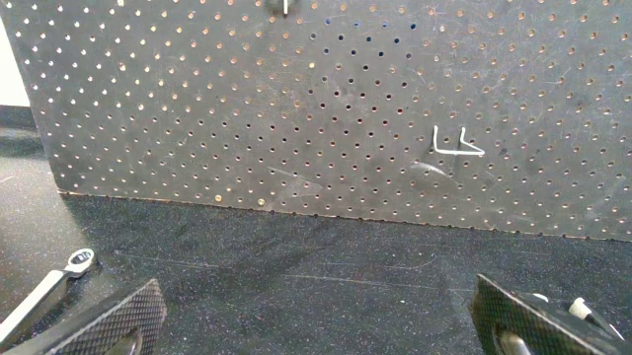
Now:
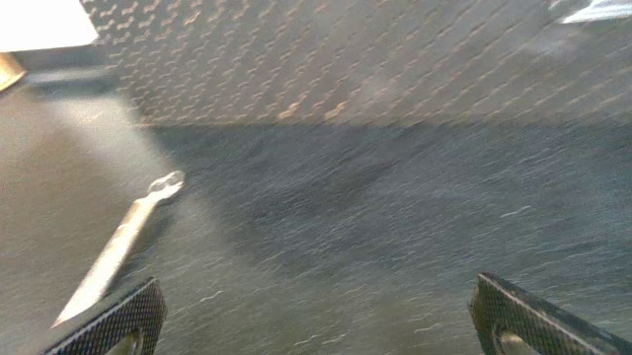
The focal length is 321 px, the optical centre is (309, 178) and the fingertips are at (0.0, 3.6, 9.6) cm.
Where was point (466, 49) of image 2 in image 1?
[374, 161]
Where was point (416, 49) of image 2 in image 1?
[335, 156]
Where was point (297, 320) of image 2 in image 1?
out of view
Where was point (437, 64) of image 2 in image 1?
[352, 169]
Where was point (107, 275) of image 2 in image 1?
out of view
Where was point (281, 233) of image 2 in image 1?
[204, 311]
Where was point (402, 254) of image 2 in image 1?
[313, 336]
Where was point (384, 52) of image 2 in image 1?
[309, 156]
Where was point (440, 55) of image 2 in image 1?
[354, 162]
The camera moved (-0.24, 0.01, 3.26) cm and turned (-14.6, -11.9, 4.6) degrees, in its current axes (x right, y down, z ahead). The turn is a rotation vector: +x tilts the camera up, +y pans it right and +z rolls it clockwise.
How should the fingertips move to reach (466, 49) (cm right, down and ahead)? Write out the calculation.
In image 1: (374, 161)
Lens distortion: small, but the shift is too small to rely on once the turn is undone
Estimated depth: about 27.0 cm
Right of the camera: about 13.4 cm
Down from the camera: about -10.9 cm
From the fingertips = (right, down, depth) - fingertips = (13.4, -10.9, 27.0) - (0.0, 3.6, 9.6) = (13.4, -14.5, 17.4) cm
If I closed now, would that point be between the fingertips? no
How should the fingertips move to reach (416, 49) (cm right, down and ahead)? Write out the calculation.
In image 1: (335, 156)
Lens distortion: small
Without the rotation = (335, 156) rotated by (14.6, 11.9, -4.6) degrees = (402, 62)
Parallax in x = 402 - 416 = -14 px
Pixels from centre = 402 - 309 = 93 px
Depth = (focal length * move right - pixels from centre * move ahead) / parallax = (321 * (-0.24) - 93 * 3.26) / (-14) = (-77.04 - 303.18) / (-14) = -380.22 / (-14) = 27.2 cm
Right of the camera = (x - centre x) * depth / focal length = (416 - 309) * 27.2 / 321 = 9.1 cm
Down from the camera = (y - centre y) * depth / focal length = (49 - 178) * 27.2 / 321 = -10.9 cm
From the fingertips = (right, down, depth) - fingertips = (9.1, -10.9, 27.2) - (0.0, 3.6, 9.6) = (9.1, -14.5, 17.6) cm
If I closed now, would that point be between the fingertips? no
